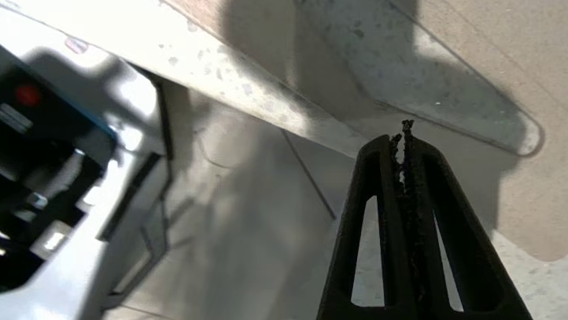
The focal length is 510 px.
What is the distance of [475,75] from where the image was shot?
0.19m

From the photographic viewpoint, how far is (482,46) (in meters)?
0.19

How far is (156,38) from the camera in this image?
0.573ft

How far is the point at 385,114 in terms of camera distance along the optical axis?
0.628 ft

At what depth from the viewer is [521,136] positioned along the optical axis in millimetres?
203

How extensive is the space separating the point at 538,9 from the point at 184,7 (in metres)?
0.13

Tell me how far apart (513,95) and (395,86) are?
0.172 ft

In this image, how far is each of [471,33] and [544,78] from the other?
40mm

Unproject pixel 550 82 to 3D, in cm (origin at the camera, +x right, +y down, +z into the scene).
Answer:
(11.1, -3.3, 19.8)

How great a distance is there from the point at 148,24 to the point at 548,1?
15.0cm

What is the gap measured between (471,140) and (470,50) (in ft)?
0.12

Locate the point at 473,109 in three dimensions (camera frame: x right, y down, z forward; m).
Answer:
(0.076, -0.021, 0.196)

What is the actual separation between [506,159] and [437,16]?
69mm

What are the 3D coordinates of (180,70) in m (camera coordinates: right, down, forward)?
(-0.035, -0.030, 0.179)

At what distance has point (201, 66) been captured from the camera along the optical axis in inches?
7.04

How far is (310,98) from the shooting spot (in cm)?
18.6

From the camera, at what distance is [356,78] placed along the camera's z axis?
186 millimetres

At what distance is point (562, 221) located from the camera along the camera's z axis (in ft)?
0.72
